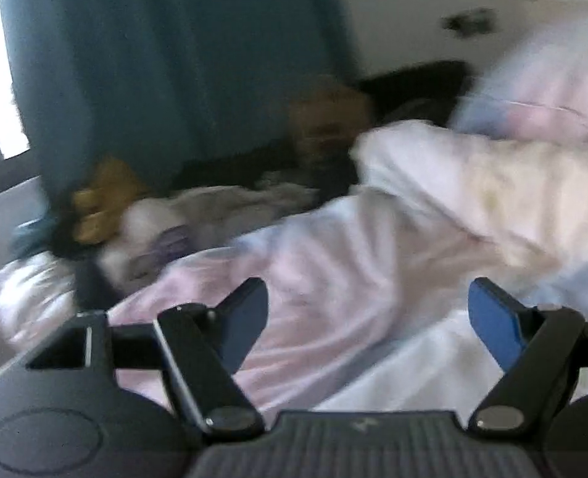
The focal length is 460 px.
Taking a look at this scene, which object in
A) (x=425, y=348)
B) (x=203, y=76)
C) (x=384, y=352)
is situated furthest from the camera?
(x=203, y=76)

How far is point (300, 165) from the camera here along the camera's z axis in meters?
1.790

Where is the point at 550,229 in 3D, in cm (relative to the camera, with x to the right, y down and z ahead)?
(27.5, -0.5, 44.4)

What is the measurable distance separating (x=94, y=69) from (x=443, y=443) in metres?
1.722

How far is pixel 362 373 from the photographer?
41.3 centimetres

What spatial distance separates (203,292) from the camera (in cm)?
61.6

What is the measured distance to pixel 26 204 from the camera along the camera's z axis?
151.0cm

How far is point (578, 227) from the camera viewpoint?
0.409 metres

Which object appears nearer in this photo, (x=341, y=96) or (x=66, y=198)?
(x=66, y=198)

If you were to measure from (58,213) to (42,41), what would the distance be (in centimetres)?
61.2

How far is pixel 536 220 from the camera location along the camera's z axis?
461 mm

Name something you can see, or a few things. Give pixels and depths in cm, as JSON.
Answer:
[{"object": "pink-and-white duvet", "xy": [360, 252], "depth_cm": 58.4}]

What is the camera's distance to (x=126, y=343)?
0.090 metres

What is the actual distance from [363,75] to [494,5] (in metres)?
0.790

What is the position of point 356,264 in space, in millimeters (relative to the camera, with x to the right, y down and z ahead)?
(77, 32, 572)

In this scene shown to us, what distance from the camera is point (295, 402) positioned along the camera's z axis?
39.9 cm

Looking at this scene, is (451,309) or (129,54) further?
(129,54)

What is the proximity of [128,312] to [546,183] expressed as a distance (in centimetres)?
56.2
